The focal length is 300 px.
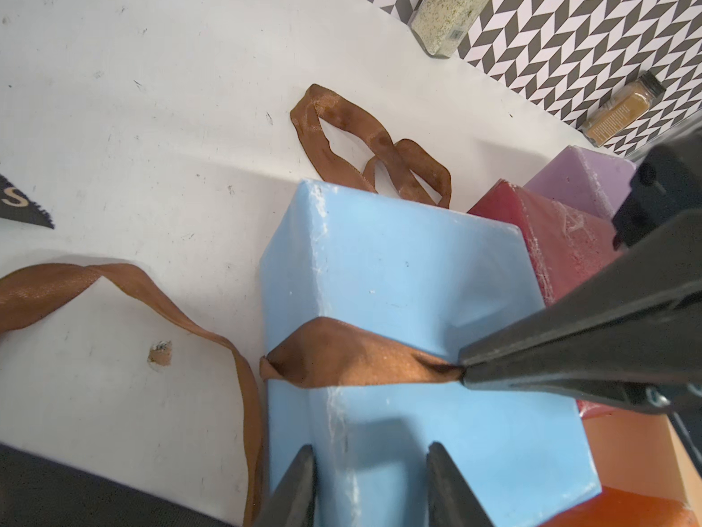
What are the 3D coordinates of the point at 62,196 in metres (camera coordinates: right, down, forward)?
(-0.140, -0.030, 0.145)

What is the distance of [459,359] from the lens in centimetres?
11.8

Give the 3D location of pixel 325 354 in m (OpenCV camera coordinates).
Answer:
(-0.008, 0.027, 0.095)

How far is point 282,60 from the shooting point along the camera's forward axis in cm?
26.4

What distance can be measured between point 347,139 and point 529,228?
15.8cm

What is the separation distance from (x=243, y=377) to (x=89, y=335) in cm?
6.8

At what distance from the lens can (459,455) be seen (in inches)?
4.05

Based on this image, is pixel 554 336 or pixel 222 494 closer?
pixel 554 336

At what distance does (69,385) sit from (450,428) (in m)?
0.151

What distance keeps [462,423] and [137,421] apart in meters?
0.133

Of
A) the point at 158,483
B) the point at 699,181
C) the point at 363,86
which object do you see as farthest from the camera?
the point at 363,86

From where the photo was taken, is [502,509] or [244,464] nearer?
[502,509]

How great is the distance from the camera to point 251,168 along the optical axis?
204mm

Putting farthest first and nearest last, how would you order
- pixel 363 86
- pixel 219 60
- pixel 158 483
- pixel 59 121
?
pixel 363 86, pixel 219 60, pixel 59 121, pixel 158 483

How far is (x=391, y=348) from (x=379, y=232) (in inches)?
1.75

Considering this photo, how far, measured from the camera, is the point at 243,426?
0.142 meters

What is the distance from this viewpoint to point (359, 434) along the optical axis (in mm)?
87

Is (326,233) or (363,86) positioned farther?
(363,86)

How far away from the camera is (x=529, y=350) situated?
104 millimetres

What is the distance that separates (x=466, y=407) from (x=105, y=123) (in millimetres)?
226

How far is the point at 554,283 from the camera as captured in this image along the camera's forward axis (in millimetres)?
181

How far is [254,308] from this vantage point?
166 millimetres

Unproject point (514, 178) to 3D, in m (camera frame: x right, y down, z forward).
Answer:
(0.207, -0.100, 0.390)
